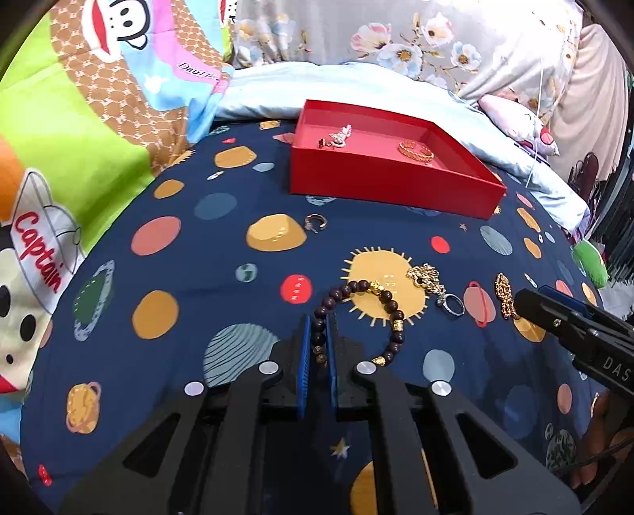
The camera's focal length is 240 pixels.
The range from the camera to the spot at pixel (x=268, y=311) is 14cm.
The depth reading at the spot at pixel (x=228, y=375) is 11cm.
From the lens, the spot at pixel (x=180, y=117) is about 29cm away.
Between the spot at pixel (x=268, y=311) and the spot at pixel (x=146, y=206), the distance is 18cm.
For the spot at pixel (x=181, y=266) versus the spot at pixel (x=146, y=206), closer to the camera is the spot at pixel (x=181, y=266).
